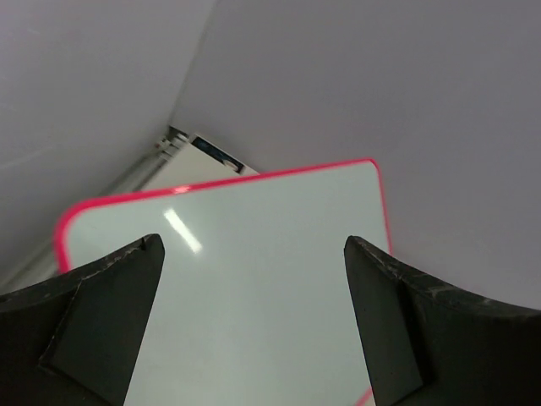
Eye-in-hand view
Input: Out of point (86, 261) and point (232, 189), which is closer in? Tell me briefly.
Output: Point (86, 261) is nearer.
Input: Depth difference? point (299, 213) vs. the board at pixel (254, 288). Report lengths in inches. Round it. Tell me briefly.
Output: Estimated 2 in.
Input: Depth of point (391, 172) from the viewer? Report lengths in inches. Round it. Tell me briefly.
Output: Roughly 24 in.
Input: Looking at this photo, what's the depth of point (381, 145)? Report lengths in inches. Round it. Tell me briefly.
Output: That's 23 in.
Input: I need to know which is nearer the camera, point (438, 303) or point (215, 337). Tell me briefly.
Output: Should be point (438, 303).
